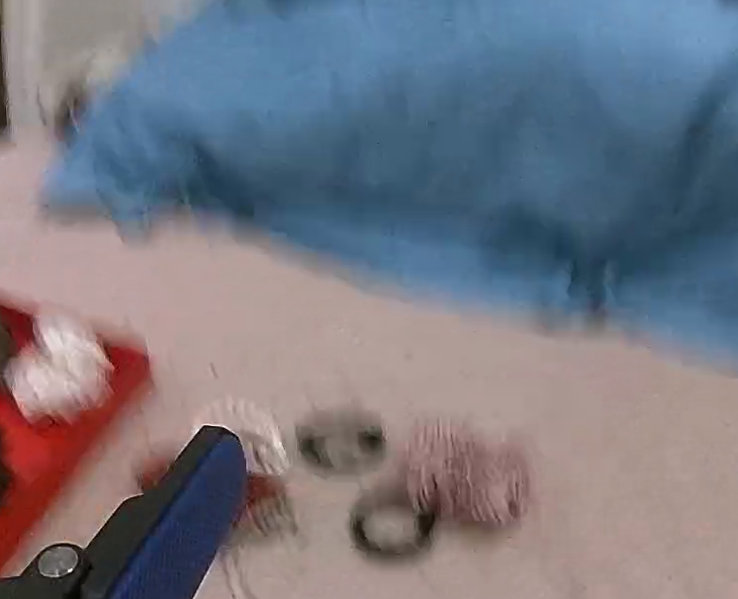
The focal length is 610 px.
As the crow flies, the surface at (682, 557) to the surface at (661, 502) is 5 cm.
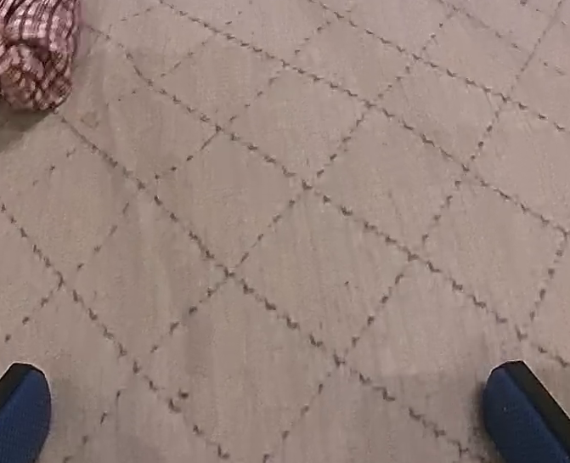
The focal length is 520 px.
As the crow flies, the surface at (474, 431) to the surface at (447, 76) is 12 cm.
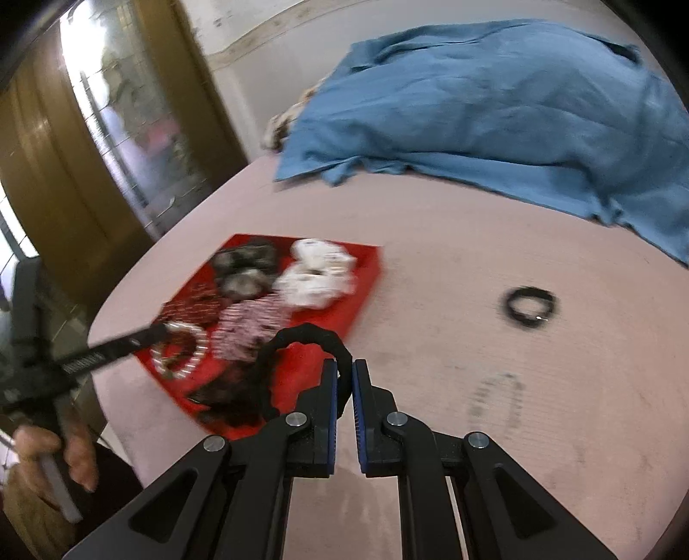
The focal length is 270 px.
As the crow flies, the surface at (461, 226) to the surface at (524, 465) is 29 cm.
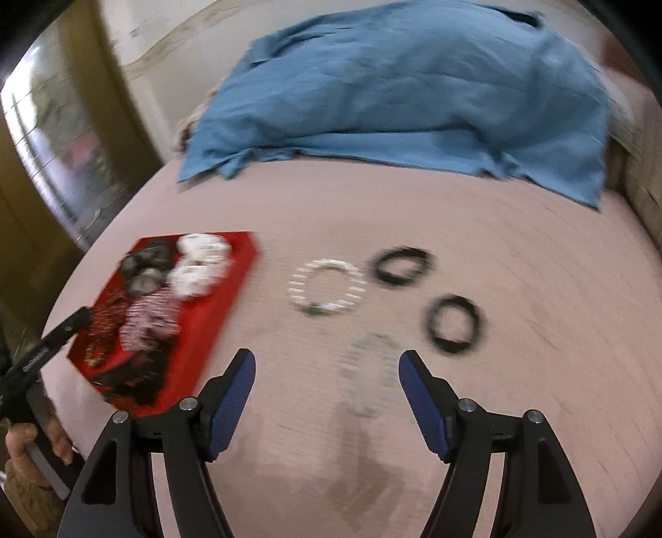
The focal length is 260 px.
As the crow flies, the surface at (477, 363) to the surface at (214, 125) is 69 cm.
